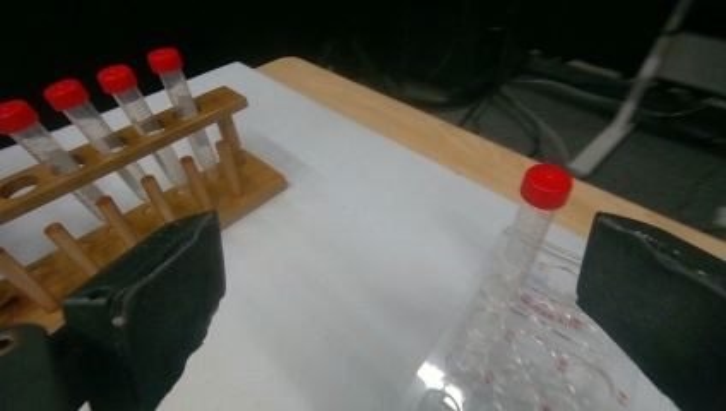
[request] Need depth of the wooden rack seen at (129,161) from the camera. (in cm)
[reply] The wooden rack seen at (129,161) sits about 26.7 centimeters away.
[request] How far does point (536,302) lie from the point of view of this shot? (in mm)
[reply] It's 260 millimeters away.
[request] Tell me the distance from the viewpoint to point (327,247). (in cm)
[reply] It's about 30.6 centimeters away.
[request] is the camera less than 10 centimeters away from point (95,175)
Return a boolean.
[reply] False
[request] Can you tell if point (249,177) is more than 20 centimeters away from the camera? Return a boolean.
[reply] True
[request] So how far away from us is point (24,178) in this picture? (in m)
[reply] 0.248 meters, roughly.
